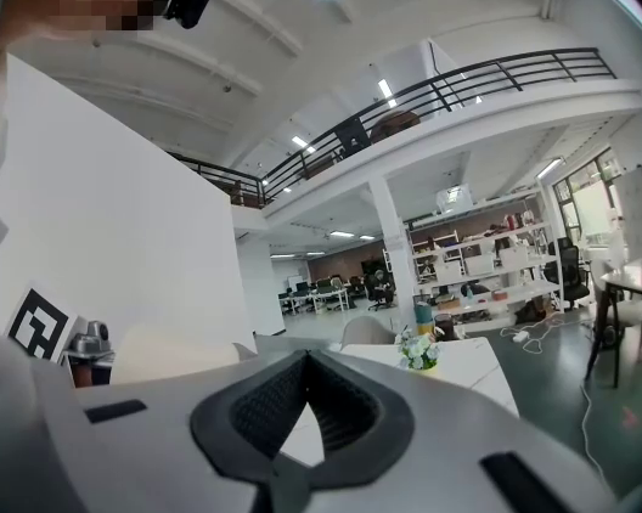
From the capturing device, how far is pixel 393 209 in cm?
246.3

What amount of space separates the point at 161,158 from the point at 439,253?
9.982 feet

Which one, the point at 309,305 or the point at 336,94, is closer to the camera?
the point at 336,94

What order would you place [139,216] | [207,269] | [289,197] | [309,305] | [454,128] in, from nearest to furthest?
1. [139,216]
2. [207,269]
3. [454,128]
4. [289,197]
5. [309,305]

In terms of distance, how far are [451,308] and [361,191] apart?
2.341 meters

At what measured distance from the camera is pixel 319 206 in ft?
10.403

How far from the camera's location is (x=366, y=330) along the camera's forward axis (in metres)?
1.277

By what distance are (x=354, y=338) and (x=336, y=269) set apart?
243.45 inches

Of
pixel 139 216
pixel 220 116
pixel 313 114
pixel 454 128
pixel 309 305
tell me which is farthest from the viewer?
pixel 309 305

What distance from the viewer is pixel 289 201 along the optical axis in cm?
334.5

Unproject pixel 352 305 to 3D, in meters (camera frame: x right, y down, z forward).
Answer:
(1.146, 1.793, 6.561)

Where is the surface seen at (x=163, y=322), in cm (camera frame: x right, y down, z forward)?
(-89.7, 37.8, 80.5)

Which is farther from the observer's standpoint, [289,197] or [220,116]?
[220,116]

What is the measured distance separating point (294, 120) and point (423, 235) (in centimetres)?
579.9

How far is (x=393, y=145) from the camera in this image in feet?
7.364

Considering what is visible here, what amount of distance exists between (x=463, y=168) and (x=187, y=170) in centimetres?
404.8

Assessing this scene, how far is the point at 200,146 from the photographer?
4.849 m

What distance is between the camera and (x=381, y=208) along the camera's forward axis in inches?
98.74

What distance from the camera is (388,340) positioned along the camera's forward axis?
121.5 centimetres

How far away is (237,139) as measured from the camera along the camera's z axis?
455.2 cm

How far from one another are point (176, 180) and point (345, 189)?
228.6cm

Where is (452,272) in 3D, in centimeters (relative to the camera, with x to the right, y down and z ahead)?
(168.2, 19.8, 208.9)

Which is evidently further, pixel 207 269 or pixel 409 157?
pixel 409 157
